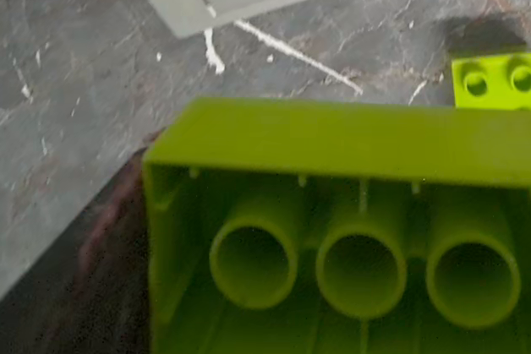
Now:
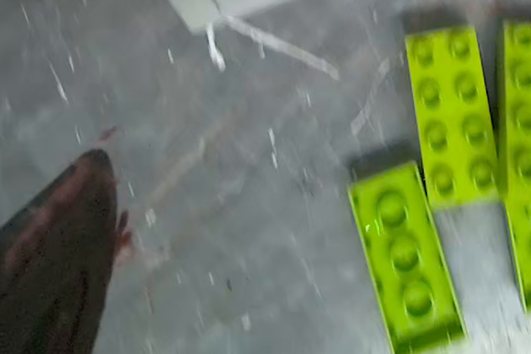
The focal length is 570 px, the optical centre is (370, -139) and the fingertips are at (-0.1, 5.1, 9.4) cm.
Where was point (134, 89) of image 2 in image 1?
[113, 94]
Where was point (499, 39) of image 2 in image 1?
out of view
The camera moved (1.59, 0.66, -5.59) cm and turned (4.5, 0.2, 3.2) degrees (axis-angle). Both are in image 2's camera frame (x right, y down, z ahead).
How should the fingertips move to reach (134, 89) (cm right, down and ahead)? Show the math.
Same point in image 1: (113, 94)
Lens distortion: small
Without the rotation = (113, 94) rotated by (-4.5, -0.2, -3.2) degrees = (116, 163)
Shift in y = 163 - 89 = 74 px
Pixels from centre = 163 - (-139) = 302 px
Depth = (focal length * move down - pixels from centre * move ahead) / shift = (570 * 0.66 - 302 * (-5.59)) / 74 = (376.2 - (-1688.18)) / 74 = 2064.38 / 74 = 27.9 cm
Right of the camera ~ -11.6 cm
Down from the camera ~ 10.5 cm
Offset = (right, down, depth) - fingertips = (-11.6, 10.5, 27.9) - (-0.1, 5.1, 9.4) = (-11.5, 5.4, 18.5) cm
Between the fingers? no
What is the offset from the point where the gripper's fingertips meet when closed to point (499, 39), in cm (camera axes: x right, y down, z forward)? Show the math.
Same point in image 1: out of view, so can't triangulate
Depth ~ 25.9 cm
Right of the camera ~ 5.9 cm
Down from the camera ~ 7.6 cm
Offset = (right, down, depth) - fingertips = (5.9, 7.6, 25.9) - (-0.1, 5.1, 9.4) = (6.0, 2.5, 16.5) cm
Between the fingers? no
